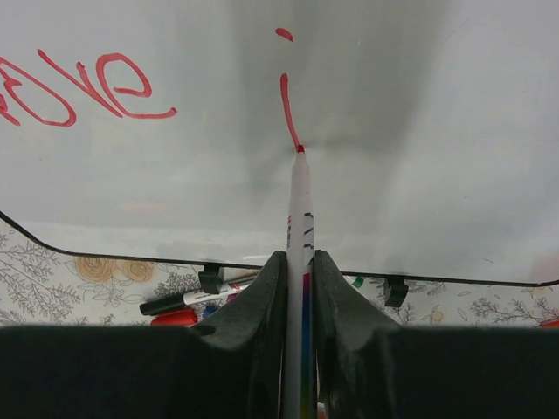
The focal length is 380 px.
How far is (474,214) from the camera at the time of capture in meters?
0.211

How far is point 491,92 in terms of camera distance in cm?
13.9

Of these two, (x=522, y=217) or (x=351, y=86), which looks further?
(x=522, y=217)

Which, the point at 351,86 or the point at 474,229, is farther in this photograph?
the point at 474,229

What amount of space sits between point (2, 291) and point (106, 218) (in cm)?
18.7

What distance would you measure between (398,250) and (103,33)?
21.2cm

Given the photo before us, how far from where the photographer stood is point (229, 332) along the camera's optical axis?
7.3 cm

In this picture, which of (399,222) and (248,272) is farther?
(248,272)

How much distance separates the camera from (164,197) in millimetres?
233

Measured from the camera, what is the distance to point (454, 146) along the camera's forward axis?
0.166 metres

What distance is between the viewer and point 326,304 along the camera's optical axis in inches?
3.59

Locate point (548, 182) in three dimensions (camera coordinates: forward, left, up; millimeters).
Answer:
(179, -134, 13)

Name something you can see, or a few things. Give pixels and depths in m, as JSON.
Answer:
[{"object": "red-tipped marker", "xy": [299, 196], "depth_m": 0.156}]

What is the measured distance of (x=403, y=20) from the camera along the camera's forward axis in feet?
0.394

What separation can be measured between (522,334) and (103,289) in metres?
0.374

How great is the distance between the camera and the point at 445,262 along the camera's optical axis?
0.270 meters

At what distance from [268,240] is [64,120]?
0.141 meters

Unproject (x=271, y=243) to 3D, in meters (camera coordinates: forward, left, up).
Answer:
(0.271, 0.006, -0.024)
